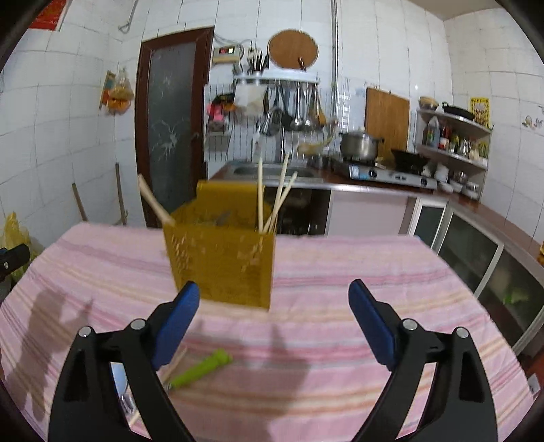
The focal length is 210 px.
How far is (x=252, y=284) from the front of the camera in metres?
0.278

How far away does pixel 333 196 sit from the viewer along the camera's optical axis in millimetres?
1045

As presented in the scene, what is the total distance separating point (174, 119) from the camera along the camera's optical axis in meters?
1.348

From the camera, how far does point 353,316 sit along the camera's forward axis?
0.275 metres

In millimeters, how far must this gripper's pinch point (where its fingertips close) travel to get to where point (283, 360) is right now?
154

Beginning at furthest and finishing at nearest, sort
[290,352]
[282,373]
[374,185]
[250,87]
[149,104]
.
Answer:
[149,104] > [250,87] > [374,185] > [290,352] > [282,373]

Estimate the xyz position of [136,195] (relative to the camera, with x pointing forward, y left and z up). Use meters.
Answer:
(1.583, 1.221, 0.248)

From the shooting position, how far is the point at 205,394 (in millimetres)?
163

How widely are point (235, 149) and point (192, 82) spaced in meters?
0.648

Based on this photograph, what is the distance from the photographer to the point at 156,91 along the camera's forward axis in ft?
4.037

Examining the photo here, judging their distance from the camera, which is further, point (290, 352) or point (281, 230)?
point (281, 230)

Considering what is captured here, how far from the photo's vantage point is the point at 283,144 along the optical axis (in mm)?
1396

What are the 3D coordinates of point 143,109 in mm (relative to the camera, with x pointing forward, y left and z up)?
(1273, 1049, 924)

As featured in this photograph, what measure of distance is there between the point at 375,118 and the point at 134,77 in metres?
1.992

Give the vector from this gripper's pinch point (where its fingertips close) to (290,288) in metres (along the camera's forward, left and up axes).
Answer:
(0.206, -0.028, -0.071)

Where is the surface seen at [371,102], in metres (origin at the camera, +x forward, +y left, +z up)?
(1.297, -0.760, 0.932)

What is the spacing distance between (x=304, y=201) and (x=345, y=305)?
0.884m

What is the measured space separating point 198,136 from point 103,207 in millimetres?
986

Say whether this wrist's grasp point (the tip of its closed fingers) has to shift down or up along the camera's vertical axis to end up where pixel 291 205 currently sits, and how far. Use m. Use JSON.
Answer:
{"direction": "up", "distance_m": 0.133}

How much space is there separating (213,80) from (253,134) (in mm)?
533

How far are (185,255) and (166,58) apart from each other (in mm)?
1750

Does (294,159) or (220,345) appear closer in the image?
(220,345)

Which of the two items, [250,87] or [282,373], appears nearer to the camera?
[282,373]

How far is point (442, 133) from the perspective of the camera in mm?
1206

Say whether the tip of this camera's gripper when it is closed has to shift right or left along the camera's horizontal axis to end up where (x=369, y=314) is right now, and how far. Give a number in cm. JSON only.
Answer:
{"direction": "right", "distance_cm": 4.4}

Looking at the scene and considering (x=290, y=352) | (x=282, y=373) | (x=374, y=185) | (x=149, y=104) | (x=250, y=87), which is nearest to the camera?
(x=282, y=373)

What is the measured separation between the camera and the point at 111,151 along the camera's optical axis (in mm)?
1325
